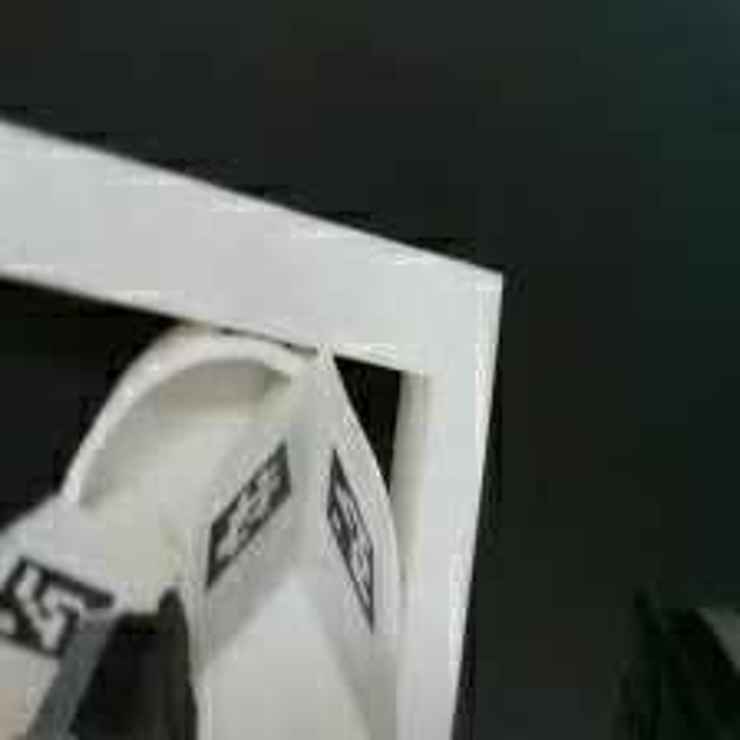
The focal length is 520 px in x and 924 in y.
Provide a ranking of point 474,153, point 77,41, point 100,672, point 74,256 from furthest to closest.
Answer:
1. point 474,153
2. point 77,41
3. point 74,256
4. point 100,672

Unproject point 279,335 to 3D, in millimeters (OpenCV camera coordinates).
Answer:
(-27, -5, 145)

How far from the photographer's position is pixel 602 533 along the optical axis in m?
0.211

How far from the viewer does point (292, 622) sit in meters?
0.091

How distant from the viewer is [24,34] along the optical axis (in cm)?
15.0

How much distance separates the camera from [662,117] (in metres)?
0.198

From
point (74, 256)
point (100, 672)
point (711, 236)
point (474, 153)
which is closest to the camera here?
point (100, 672)

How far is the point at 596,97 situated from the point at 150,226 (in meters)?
0.153

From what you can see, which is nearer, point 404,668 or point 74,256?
point 74,256

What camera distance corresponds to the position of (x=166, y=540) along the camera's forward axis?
0.162m

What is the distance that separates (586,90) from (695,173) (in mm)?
51

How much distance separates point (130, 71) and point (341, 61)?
0.064 metres

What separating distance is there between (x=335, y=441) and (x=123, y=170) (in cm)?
6.6

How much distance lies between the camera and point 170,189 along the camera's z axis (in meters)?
0.136

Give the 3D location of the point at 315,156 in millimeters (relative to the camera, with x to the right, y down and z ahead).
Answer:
(-20, -38, 172)

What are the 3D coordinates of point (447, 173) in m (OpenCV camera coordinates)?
(0.025, -0.037, 0.182)

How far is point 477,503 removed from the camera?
16.4 cm

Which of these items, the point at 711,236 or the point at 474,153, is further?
the point at 711,236

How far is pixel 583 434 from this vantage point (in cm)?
20.4

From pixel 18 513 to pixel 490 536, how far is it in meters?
0.160

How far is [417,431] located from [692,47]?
0.449ft

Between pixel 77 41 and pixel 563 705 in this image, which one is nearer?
pixel 77 41

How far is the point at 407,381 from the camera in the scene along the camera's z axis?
17.7cm
